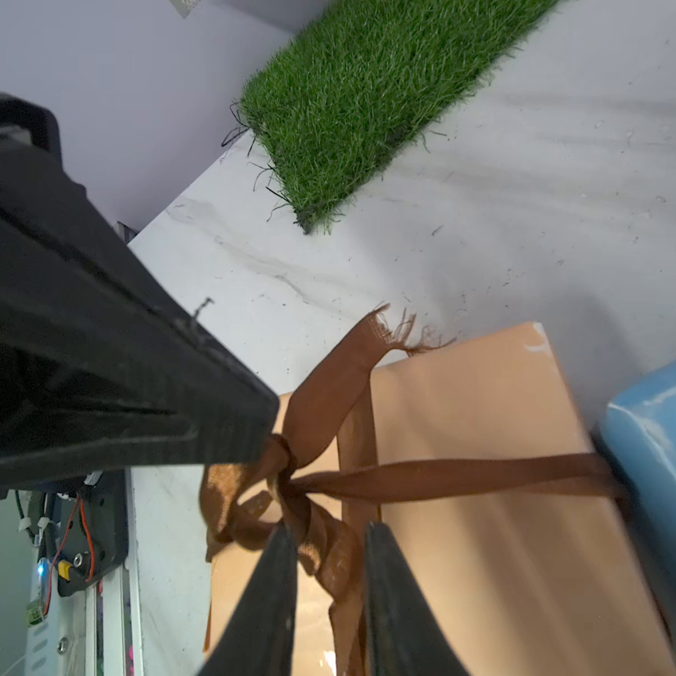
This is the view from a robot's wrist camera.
With the gripper as reference, the brown ribbon bow sits to the right.
The forward distance from the fingertips along the gripper's pointing direction to the brown ribbon bow is 3 cm.
